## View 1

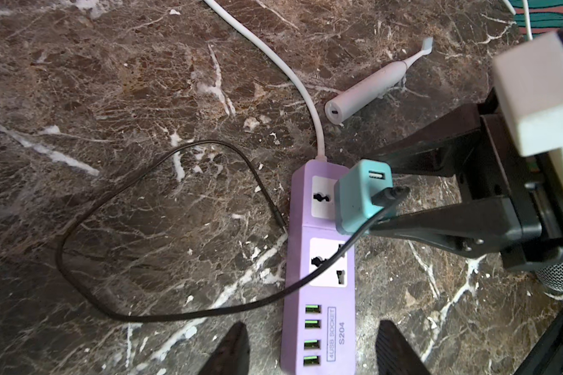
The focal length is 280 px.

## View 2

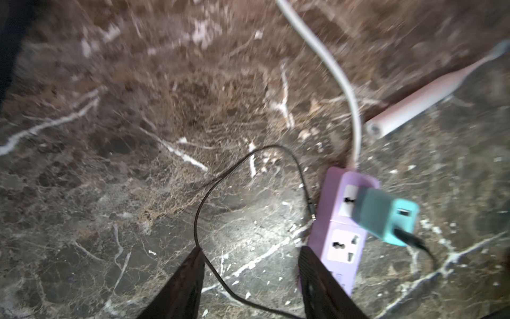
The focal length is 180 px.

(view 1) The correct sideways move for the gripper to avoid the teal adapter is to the left.
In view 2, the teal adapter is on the right.
